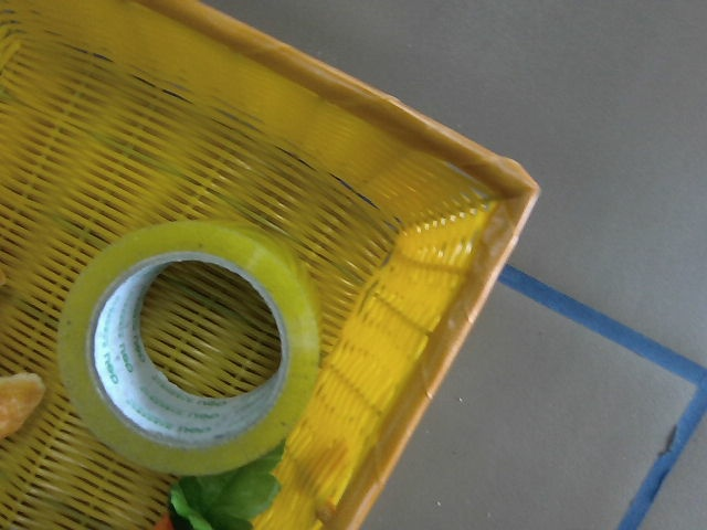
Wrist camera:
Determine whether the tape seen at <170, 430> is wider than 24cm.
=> no
